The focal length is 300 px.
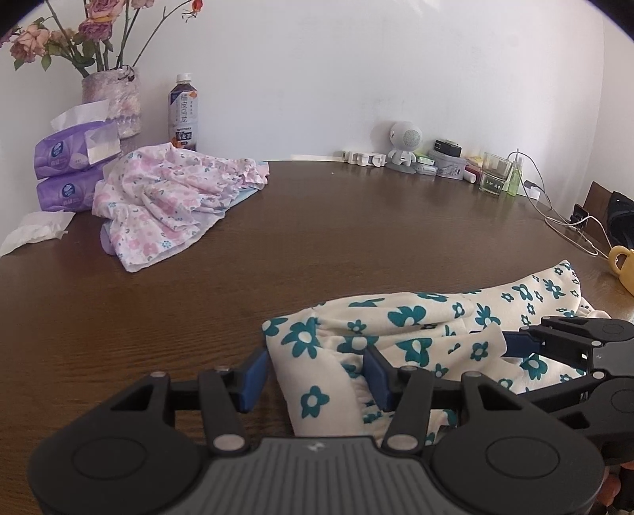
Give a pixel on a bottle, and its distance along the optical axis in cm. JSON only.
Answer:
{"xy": [182, 115], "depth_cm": 46.4}

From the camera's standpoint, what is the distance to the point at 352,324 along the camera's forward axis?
171mm

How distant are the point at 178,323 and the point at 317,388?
0.423 ft

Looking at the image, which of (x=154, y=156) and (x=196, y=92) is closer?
(x=154, y=156)

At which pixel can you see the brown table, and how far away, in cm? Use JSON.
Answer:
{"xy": [356, 221], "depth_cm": 38.7}

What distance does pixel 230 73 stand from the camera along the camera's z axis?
1.619ft

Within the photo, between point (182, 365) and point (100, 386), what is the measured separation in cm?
6.3

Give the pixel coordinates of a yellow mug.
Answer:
(622, 261)

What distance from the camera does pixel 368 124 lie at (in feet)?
2.157

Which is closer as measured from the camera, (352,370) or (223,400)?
(223,400)

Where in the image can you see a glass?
[493, 178]

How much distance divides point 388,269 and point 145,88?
0.620 m

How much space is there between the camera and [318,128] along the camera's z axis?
0.633 meters

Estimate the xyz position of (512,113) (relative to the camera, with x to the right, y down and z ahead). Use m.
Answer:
(0.681, -0.602, 0.720)

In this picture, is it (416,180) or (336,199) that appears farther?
(416,180)

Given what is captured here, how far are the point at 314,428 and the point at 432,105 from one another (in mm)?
843

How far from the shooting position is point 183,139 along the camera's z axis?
0.495m

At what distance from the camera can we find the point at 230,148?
600 mm

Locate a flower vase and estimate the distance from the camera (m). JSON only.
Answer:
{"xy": [115, 103], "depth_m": 0.362}

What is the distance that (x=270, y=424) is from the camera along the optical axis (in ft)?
0.498

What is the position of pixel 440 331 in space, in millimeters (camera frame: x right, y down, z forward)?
(82, 30, 183)

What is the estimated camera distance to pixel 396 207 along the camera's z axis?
452 millimetres
